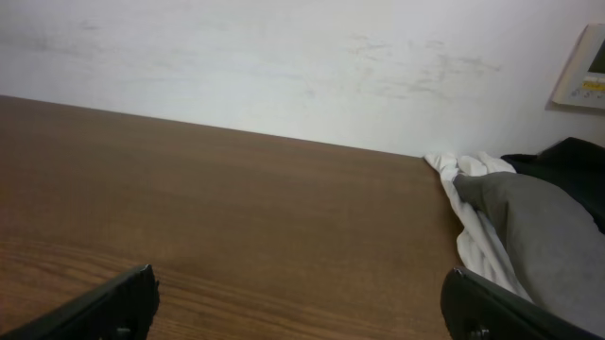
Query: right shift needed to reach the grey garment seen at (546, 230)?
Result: Yep.
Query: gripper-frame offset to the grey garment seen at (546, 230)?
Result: 0.247 m to the right, 0.112 m down and 0.182 m forward.
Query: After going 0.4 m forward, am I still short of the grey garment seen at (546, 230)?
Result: Nope.
